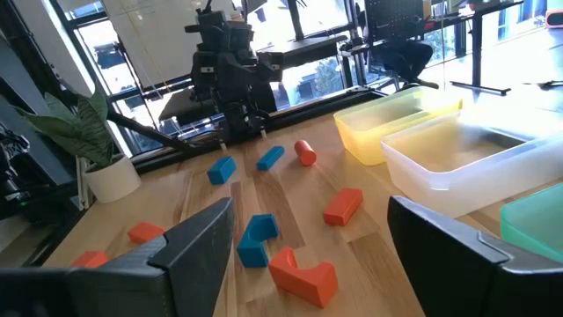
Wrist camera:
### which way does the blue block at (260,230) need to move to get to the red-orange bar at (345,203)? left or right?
right

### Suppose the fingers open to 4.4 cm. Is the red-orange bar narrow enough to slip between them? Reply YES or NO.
YES

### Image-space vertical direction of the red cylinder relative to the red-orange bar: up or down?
up

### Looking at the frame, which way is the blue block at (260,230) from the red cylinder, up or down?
down

